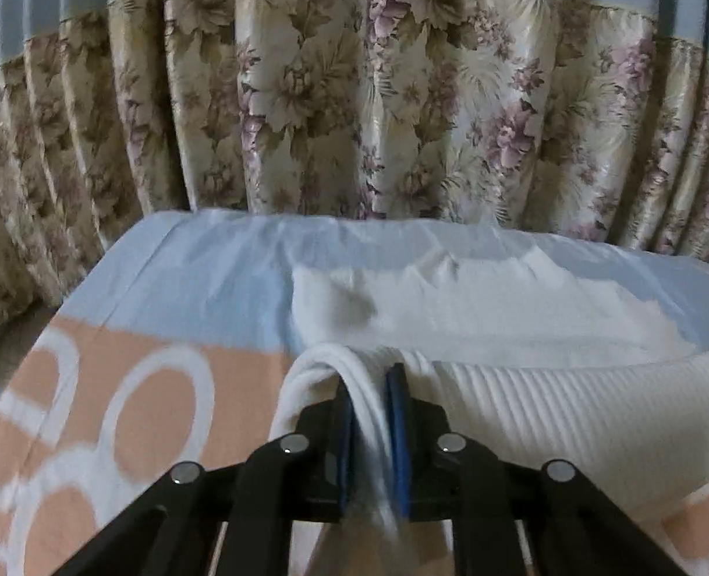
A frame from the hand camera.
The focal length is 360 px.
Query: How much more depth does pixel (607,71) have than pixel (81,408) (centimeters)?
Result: 19.1 cm
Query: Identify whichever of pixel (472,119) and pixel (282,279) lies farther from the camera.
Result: Pixel (472,119)
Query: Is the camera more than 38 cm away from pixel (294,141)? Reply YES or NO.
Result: YES
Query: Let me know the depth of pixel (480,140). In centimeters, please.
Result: 57.4 cm
